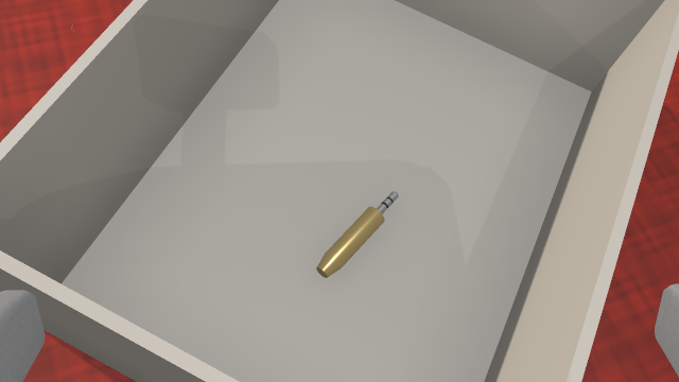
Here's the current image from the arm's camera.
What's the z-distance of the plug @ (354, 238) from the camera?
0.262 meters
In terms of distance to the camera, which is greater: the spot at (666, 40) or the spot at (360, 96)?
the spot at (360, 96)
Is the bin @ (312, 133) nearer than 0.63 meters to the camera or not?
yes
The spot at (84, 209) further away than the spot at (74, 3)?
no
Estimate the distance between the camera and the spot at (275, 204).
0.274 meters
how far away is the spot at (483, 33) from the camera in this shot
0.328 meters
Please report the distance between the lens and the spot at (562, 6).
0.294 meters
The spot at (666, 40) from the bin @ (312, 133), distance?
0.148 meters
